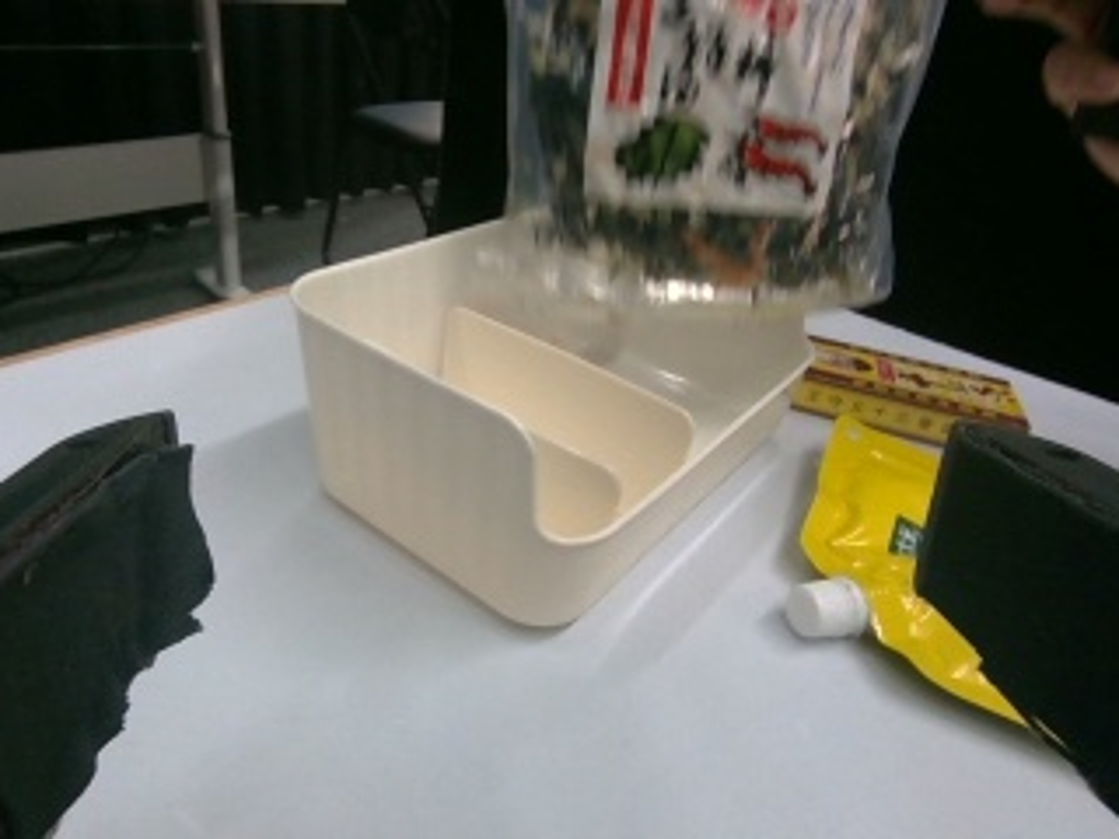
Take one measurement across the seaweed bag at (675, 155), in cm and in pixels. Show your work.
Real span ≈ 15.3 cm
Opposite edges: (512, 155), (893, 155)
Apparent span = 893 - 512 = 381 px
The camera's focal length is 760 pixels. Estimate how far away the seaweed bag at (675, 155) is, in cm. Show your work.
Distance from the camera = focal length · real span / apparent span = 760 · 15.3 / 381 = 30.5 cm
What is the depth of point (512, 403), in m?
0.34
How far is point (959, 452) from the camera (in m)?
0.08
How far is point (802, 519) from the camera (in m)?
0.34
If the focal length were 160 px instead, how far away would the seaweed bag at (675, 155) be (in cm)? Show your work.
Distance from the camera = focal length · real span / apparent span = 160 · 15.3 / 381 = 6.4 cm
